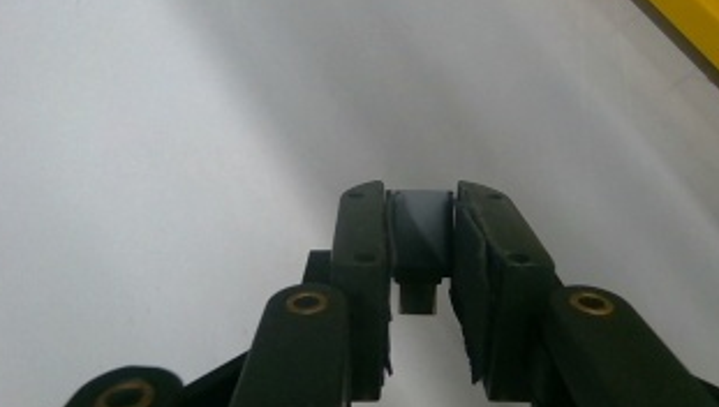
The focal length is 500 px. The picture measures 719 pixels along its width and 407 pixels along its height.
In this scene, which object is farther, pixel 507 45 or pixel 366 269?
pixel 507 45

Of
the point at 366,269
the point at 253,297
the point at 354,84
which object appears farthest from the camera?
the point at 354,84

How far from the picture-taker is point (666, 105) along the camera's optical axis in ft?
0.60

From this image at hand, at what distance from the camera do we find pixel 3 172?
0.18 meters

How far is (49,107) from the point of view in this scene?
190mm

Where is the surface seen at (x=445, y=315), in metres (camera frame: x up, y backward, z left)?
(-0.037, -0.166, -0.029)

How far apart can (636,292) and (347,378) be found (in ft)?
0.46

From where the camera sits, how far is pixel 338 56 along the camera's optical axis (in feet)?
0.64

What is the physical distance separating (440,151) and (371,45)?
5.1cm

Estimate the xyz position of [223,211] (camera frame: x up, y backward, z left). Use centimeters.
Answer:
(-0.3, -17.8, 4.8)

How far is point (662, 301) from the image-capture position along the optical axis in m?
0.17

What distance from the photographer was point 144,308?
16.9cm

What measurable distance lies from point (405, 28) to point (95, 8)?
12.2 cm

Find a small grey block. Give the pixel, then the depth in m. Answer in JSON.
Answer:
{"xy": [421, 234], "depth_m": 0.094}

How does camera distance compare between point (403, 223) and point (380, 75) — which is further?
point (380, 75)

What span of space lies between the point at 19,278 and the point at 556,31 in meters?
0.21

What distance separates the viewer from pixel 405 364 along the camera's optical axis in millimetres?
162

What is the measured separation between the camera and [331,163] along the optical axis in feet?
0.60
